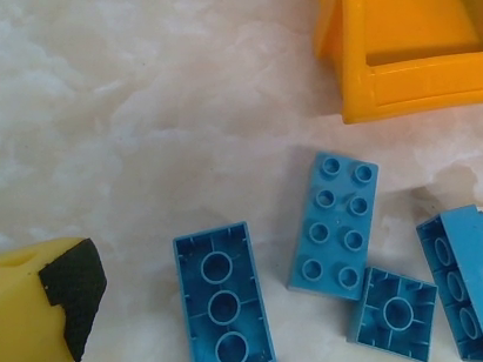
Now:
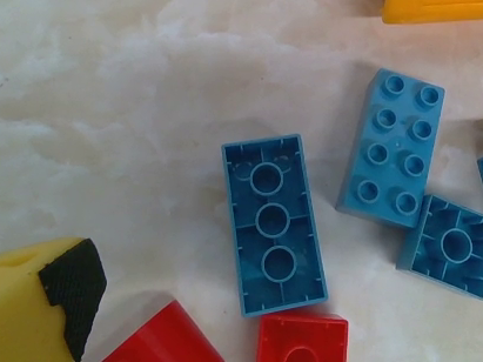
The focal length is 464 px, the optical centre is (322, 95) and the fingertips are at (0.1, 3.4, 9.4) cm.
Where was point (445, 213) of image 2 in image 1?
[388, 282]
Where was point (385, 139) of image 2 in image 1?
[325, 218]
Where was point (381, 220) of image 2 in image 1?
[328, 296]
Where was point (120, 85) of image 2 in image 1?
[75, 187]
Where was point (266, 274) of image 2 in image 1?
out of view
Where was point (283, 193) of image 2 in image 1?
[233, 279]
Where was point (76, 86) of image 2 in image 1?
[33, 192]
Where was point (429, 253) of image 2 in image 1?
[376, 322]
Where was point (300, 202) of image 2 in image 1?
[249, 287]
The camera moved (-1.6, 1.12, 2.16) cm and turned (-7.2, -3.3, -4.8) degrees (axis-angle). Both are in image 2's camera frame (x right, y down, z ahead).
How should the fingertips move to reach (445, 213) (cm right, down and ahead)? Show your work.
In image 1: (388, 282)
Lens distortion: small
Without the rotation = (388, 282) rotated by (7.2, 3.3, 4.8) degrees = (399, 224)
Shift in x = 399 - 445 = -46 px
Pixels from centre = 399 - 322 = 77 px
Depth = (focal length * move right - pixels from centre * move ahead) / shift = (464 * (-1.6) - 77 * 2.16) / (-46) = (-742.4 - 166.32) / (-46) = -908.72 / (-46) = 19.8 cm
Right of the camera = (x - centre x) * depth / focal length = (445 - 322) * 19.8 / 464 = 5.2 cm
Down from the camera = (y - centre y) * depth / focal length = (213 - 95) * 19.8 / 464 = 5.0 cm
Offset = (right, down, depth) - fingertips = (5.2, 5.0, 19.8) - (0.1, 3.4, 9.4) = (5.1, 1.6, 10.4) cm
Between the fingers? no
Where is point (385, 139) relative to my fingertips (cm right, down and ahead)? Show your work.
In image 1: (325, 218)
Lens distortion: small
Without the rotation = (325, 218) rotated by (7.2, 3.3, 4.8) degrees = (344, 158)
Shift in x = 344 - 385 = -41 px
Pixels from centre = 344 - 322 = 22 px
Depth = (focal length * move right - pixels from centre * move ahead) / shift = (464 * (-1.6) - 22 * 2.16) / (-41) = (-742.4 - 47.52) / (-41) = -789.92 / (-41) = 19.3 cm
Right of the camera = (x - centre x) * depth / focal length = (385 - 322) * 19.3 / 464 = 2.6 cm
Down from the camera = (y - centre y) * depth / focal length = (139 - 95) * 19.3 / 464 = 1.8 cm
Offset = (right, down, depth) - fingertips = (2.6, 1.8, 19.3) - (0.1, 3.4, 9.4) = (2.5, -1.6, 9.9) cm
Between the fingers? no
